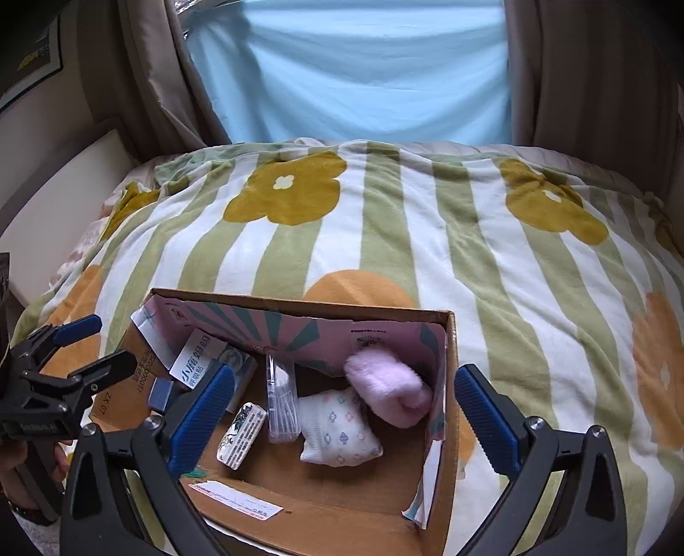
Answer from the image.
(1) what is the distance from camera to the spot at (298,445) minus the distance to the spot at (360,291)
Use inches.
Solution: -3.6 inches
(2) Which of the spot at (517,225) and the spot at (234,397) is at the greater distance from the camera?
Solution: the spot at (517,225)
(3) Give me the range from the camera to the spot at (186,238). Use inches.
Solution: 15.9 inches
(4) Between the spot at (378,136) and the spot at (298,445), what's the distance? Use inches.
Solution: 36.5 inches
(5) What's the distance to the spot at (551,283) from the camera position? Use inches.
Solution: 10.9 inches
